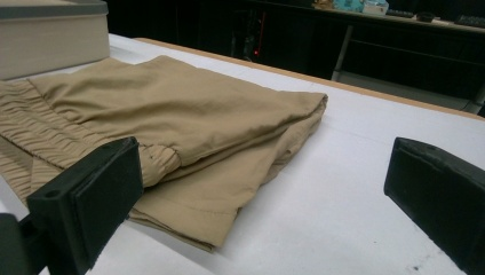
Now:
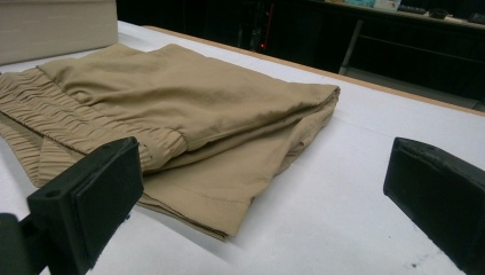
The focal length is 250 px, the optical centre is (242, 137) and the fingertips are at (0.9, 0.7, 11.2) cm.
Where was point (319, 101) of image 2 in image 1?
[308, 111]
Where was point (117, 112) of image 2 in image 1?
[108, 129]
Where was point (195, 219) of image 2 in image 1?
[182, 231]
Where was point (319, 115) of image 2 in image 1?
[306, 122]
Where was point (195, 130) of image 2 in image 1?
[188, 147]
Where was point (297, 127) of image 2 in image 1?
[284, 136]
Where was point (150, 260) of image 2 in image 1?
[138, 273]
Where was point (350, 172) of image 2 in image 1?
[338, 178]
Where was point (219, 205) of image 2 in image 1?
[206, 217]
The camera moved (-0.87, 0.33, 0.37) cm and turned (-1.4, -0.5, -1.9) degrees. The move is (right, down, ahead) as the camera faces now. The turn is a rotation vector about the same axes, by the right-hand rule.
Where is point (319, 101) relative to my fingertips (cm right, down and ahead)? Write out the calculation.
In image 1: (308, 111)
Lens distortion: small
With the camera's turn undone = (308, 111) rotated by (1.4, 0.5, 1.9) degrees = (311, 107)
Parallax in x = 311 - 319 = -8 px, too small to triangulate
Estimated depth ≈ 28.6 cm
Right of the camera = (x - centre x) × depth / focal length = (319 - 242) × 28.6 / 250 = 8.8 cm
Down from the camera = (y - centre y) × depth / focal length = (101 - 137) × 28.6 / 250 = -4.1 cm
From the fingertips = (right, down, depth) - fingertips = (8.8, -4.1, 28.6) - (0.9, 0.7, 11.2) = (7.9, -4.8, 17.4) cm
Between the fingers? no
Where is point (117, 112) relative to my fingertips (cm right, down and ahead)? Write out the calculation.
In image 1: (108, 129)
Lens distortion: small
With the camera's turn undone = (108, 129) rotated by (1.4, 0.5, 1.9) degrees = (111, 119)
Parallax in y = 119 - 112 = 7 px, too small to triangulate
Estimated depth ≈ 23.4 cm
Right of the camera = (x - centre x) × depth / focal length = (117 - 242) × 23.4 / 250 = -11.7 cm
Down from the camera = (y - centre y) × depth / focal length = (112 - 137) × 23.4 / 250 = -2.3 cm
From the fingertips = (right, down, depth) - fingertips = (-11.7, -2.3, 23.4) - (0.9, 0.7, 11.2) = (-12.6, -3.0, 12.2) cm
Between the fingers? no
